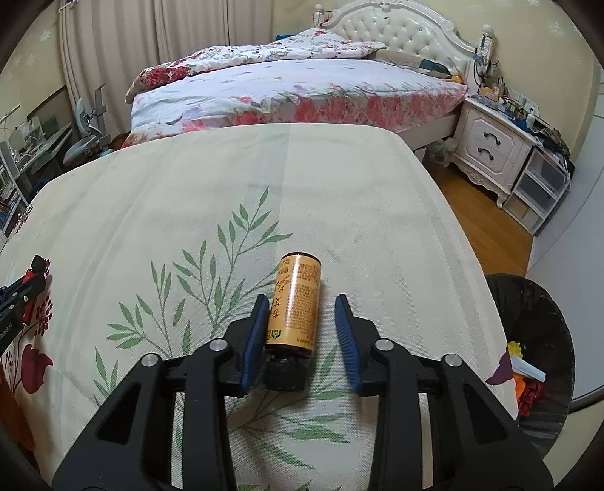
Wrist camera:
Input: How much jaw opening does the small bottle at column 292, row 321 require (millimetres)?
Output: 22 mm.
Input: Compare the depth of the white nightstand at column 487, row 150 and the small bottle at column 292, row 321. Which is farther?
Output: The white nightstand.
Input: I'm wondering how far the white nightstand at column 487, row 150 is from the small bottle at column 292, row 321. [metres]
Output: 1.589 m.
